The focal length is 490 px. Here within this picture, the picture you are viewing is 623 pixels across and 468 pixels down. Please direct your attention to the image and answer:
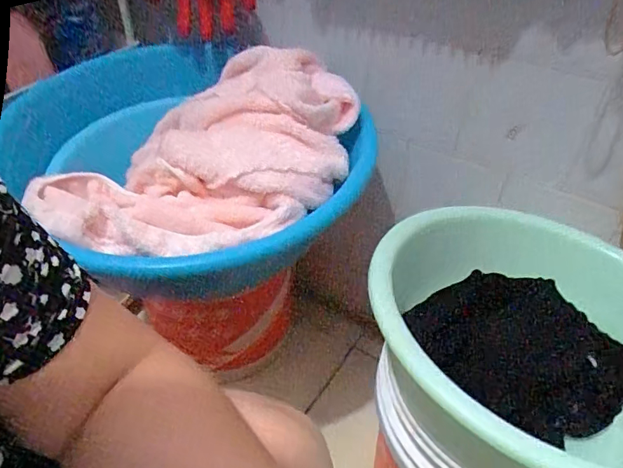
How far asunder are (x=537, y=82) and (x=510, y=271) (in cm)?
22.0

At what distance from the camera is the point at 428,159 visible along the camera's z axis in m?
0.93

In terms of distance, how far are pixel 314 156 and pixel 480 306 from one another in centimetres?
25.9

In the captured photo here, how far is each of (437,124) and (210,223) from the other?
1.494 ft

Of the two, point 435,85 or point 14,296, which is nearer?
point 14,296

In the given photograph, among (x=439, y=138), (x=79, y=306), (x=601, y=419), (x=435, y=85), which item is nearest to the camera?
(x=79, y=306)

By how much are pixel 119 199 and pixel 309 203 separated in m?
0.21

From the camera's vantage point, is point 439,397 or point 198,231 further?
point 198,231

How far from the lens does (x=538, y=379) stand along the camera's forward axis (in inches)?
22.34

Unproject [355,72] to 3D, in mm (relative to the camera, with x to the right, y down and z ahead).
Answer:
(63, -232, 702)

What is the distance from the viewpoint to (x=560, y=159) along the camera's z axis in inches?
24.95

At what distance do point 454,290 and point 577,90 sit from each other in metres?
0.26

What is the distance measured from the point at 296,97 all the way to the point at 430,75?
0.18m

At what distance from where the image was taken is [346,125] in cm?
60.7

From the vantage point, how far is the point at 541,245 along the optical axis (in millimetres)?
594

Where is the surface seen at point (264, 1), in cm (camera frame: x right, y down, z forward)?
(-6.9, -33.6, 70.6)

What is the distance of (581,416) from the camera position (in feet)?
1.81

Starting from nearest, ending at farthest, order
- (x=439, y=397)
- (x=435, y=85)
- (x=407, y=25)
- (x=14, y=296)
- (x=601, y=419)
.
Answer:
(x=14, y=296) < (x=439, y=397) < (x=407, y=25) < (x=601, y=419) < (x=435, y=85)

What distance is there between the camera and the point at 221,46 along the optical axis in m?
0.71

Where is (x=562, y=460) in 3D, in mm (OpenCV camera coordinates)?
(175, 158, 341)

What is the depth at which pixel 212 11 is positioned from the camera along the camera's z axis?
0.70m

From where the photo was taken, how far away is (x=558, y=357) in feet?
1.82

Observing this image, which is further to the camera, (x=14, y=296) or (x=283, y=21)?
(x=283, y=21)
